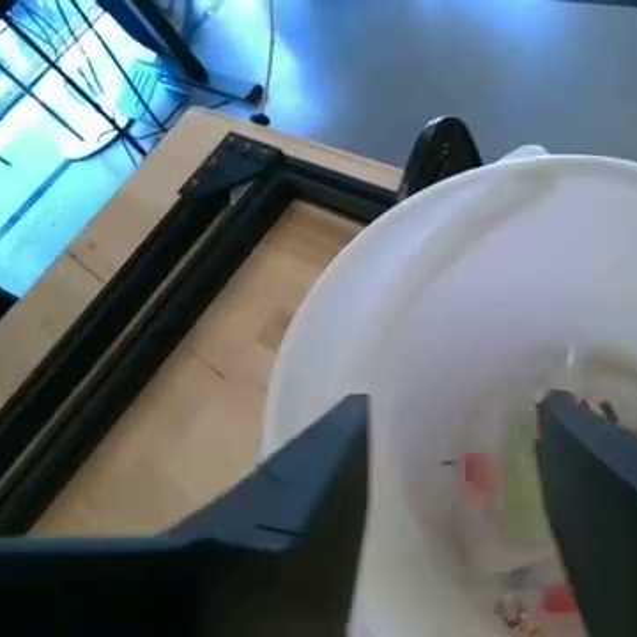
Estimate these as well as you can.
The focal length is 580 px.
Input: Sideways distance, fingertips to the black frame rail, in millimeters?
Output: About 249mm to the left, I think.
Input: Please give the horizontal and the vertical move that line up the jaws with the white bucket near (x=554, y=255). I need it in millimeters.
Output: 42mm to the right and 5mm up to line up with the white bucket.
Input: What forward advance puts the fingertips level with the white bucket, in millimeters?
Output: About 103mm.
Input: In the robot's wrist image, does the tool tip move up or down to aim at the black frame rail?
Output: Down, toward the black frame rail.
